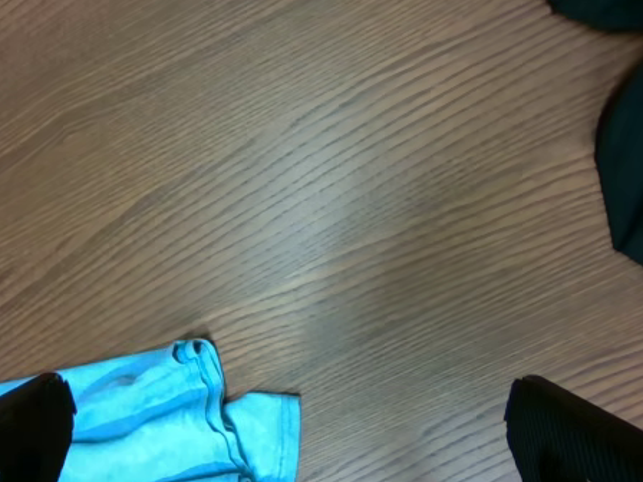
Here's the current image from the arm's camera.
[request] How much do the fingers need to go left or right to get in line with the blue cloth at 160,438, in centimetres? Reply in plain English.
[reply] The TCP must translate sideways to align with the blue cloth at 160,438, by 11.5 centimetres to the left.
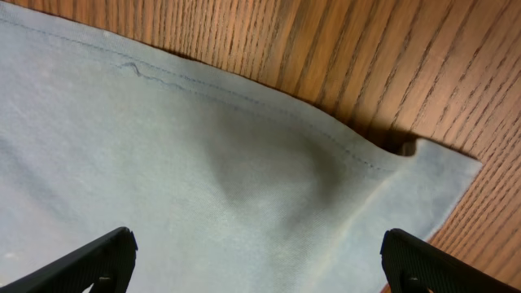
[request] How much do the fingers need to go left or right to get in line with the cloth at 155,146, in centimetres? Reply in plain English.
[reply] The TCP must translate sideways to align with the cloth at 155,146, by 6.2 centimetres to the left.
